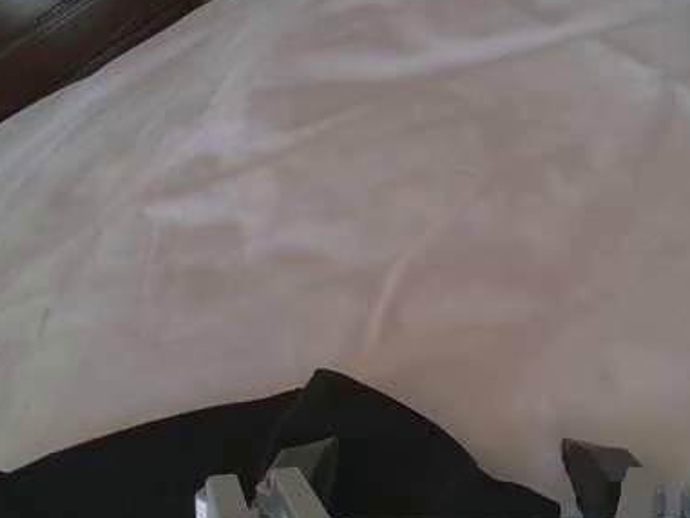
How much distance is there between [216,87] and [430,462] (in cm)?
58.7

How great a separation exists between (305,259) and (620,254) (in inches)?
7.32

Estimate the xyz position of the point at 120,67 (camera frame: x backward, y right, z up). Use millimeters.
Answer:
(-1194, -356, 305)

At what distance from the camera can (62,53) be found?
2.712 metres

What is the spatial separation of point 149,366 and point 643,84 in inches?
12.32

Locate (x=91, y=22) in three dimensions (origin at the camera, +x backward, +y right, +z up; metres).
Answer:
(-2.685, -0.899, 0.844)

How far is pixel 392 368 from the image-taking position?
31.6cm

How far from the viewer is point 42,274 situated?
2.043 ft

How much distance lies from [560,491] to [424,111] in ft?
0.974

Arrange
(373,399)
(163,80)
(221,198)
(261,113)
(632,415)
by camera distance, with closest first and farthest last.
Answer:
1. (632,415)
2. (373,399)
3. (221,198)
4. (261,113)
5. (163,80)

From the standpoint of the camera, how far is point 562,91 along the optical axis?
0.406 meters

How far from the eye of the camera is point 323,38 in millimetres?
655

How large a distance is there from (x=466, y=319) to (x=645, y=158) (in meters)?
0.117

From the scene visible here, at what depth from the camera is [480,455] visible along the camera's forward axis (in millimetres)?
259

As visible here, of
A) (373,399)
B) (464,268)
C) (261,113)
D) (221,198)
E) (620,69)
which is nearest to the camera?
(373,399)

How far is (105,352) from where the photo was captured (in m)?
0.450

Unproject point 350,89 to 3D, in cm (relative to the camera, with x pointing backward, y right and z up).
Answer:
(-55.1, 0.5, 12.9)

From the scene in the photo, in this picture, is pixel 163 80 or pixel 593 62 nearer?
pixel 593 62

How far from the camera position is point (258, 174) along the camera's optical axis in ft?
1.718

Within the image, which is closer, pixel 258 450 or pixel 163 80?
pixel 258 450

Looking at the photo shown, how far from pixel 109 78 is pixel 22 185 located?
323mm

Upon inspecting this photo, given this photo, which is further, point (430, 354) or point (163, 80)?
point (163, 80)

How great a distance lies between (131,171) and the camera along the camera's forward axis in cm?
71.0
